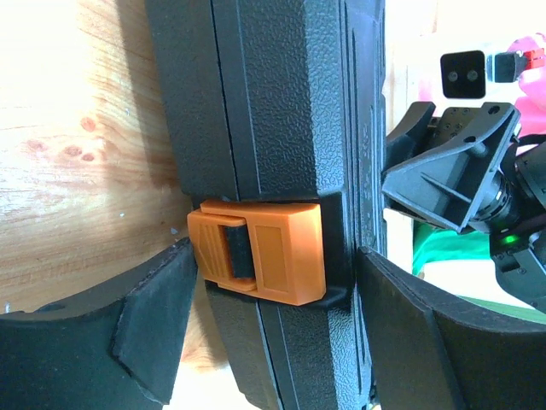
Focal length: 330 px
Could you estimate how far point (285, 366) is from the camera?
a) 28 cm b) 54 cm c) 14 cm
c
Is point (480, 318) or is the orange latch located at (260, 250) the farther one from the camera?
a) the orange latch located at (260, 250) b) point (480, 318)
a
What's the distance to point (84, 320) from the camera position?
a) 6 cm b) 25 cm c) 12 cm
a
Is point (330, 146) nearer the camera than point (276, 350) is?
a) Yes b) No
a
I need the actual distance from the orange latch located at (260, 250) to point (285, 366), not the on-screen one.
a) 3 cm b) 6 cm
b
